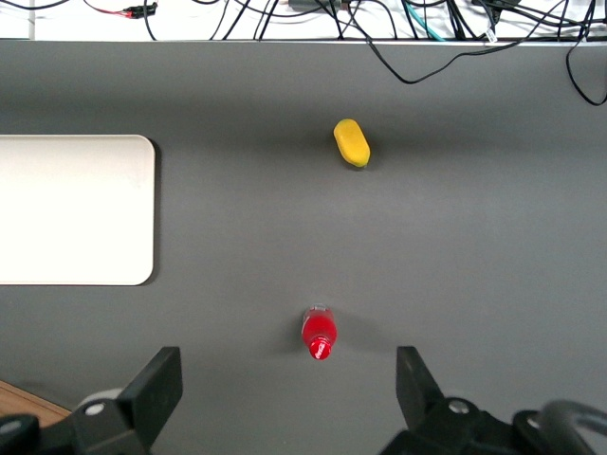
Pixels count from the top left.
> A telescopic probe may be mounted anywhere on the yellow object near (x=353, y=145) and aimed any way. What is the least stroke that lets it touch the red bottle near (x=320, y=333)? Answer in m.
0.242
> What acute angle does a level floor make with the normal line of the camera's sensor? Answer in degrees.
88
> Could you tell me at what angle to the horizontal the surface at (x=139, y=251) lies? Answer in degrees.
0
